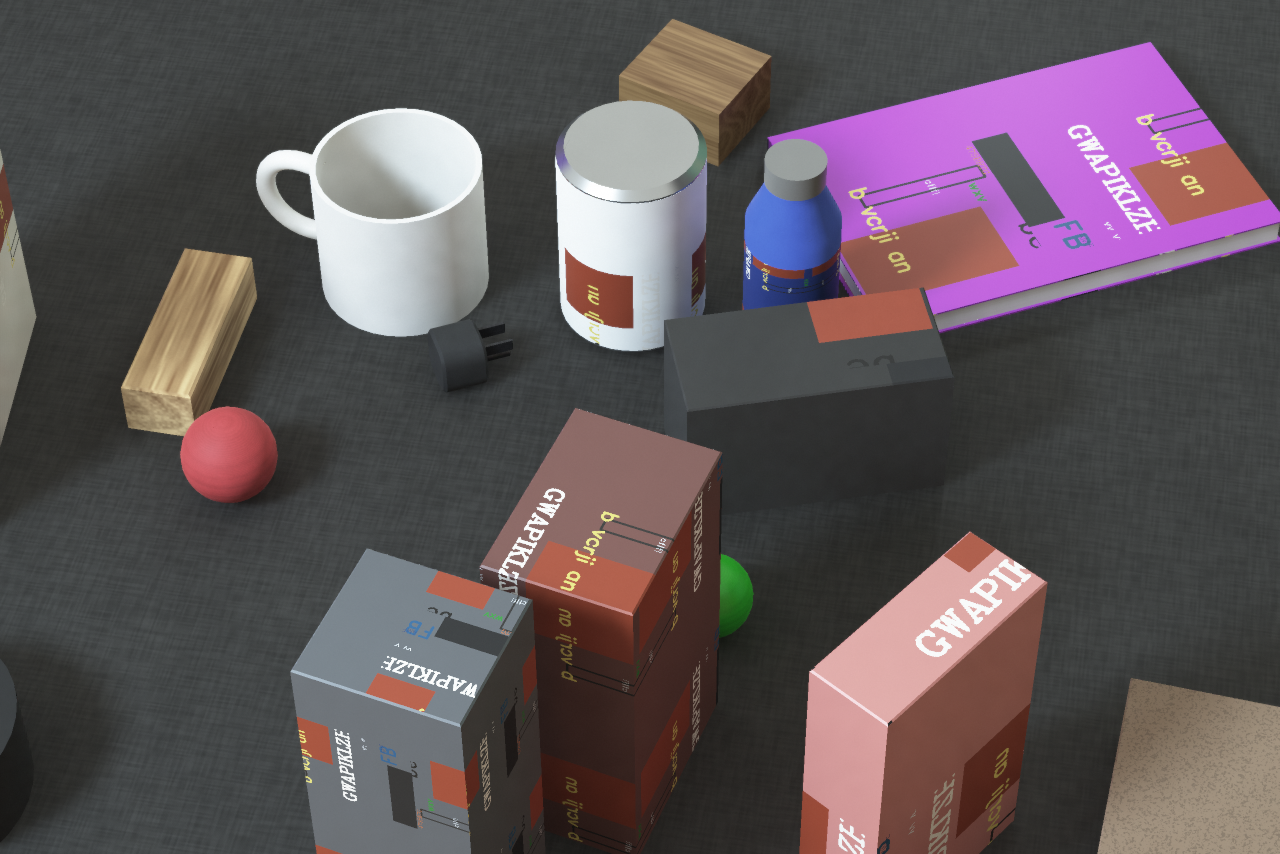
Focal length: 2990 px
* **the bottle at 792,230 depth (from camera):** 5 feet
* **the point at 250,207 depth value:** 5 feet
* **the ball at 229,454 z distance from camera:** 5 feet
